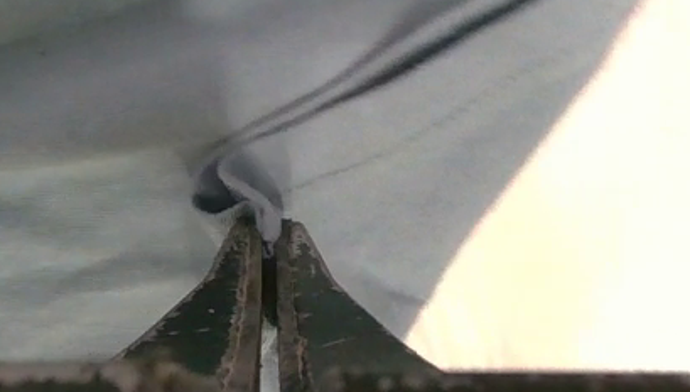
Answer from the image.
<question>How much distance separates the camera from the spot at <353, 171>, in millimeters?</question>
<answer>162 millimeters</answer>
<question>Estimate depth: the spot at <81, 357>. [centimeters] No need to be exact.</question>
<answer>17 centimeters</answer>
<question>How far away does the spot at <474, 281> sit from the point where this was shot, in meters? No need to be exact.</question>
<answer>0.19 meters</answer>
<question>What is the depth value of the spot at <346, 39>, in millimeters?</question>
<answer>147 millimeters</answer>
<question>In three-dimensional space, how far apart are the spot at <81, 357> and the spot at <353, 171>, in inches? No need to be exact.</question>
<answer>3 inches</answer>
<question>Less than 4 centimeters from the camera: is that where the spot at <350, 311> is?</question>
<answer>No</answer>
